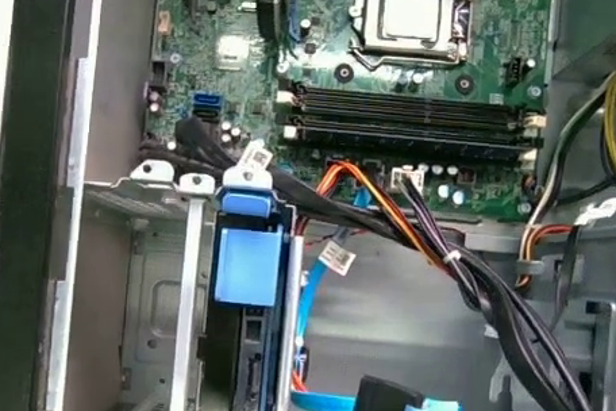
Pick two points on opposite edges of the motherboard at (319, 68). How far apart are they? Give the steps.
Real span ≈ 24.5 cm
Edges: (153, 60), (544, 80)
Span in pixels = √((544 − 153)² + (80 − 60)²) = 392 px
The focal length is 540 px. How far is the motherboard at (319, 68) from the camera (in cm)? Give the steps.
Depth = focal length × real span / span in pixels = 540 × 24.5 / 392 = 33.8 cm
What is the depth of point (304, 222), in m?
0.281
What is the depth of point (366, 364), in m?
0.349
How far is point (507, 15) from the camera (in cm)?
33.2
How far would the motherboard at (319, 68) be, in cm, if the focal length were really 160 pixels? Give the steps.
Depth = focal length × real span / span in pixels = 160 × 24.5 / 392 = 10.0 cm
